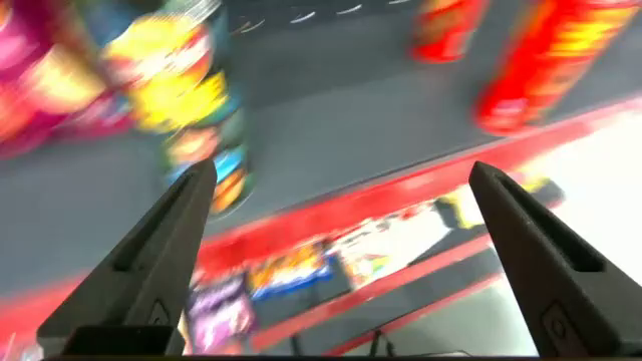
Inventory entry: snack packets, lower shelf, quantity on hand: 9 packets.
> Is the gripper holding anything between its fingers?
No, the gripper is open and is not holding anything.
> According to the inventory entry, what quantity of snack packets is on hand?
The quantity on hand is 9 packets.
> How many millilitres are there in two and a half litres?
2,500 millilitres
> Please tell me the depth of the red cans at pixel <543, 60> as seen from the camera. (Unit: centimeters) Format: JSON
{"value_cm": 31.3}
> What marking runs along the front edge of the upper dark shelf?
A red strip
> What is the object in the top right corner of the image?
It is a red cylindrical container with yellow markings.
